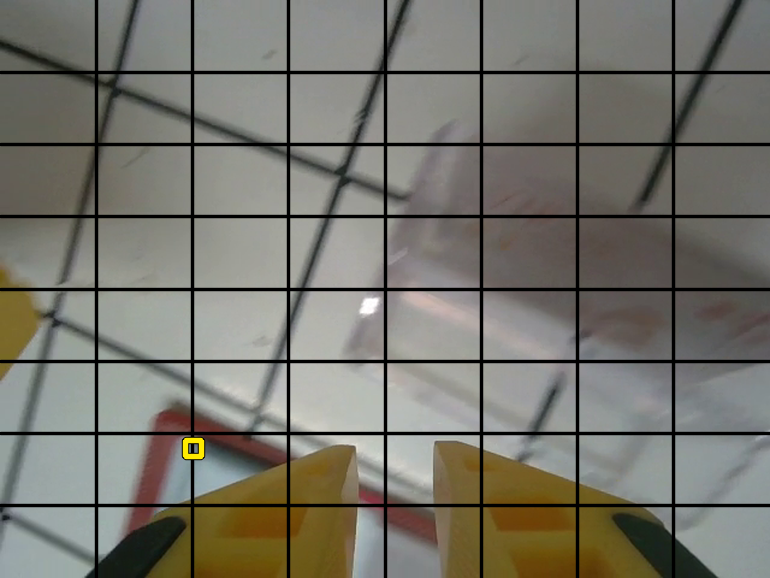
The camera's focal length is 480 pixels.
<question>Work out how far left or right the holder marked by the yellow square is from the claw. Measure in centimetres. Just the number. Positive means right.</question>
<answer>-8.1</answer>
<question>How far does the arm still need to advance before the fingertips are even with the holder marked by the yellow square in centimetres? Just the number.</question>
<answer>7.7</answer>
